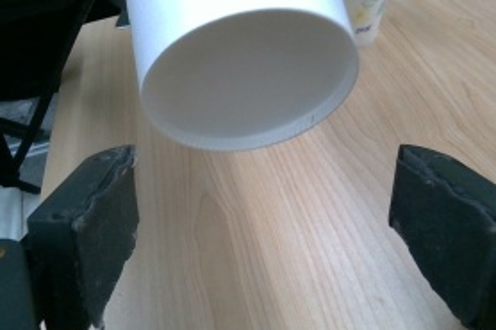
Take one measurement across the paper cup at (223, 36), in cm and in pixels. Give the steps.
Actual size ≈ 5.0 cm
Opposite edges: (135, 49), (347, 19)
Size in pixels = √((347 − 135)² + (49 − 19)²) = 214 px
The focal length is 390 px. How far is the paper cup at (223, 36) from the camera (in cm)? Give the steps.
Depth = focal length × actual size ÷ size in pixels = 390 × 5.0 ÷ 214 = 9.1 cm
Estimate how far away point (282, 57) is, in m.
0.096
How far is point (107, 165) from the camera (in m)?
0.088
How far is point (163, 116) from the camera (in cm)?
10.4
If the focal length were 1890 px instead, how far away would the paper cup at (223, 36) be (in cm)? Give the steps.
Depth = focal length × actual size ÷ size in pixels = 1890 × 5.0 ÷ 214 = 44.2 cm
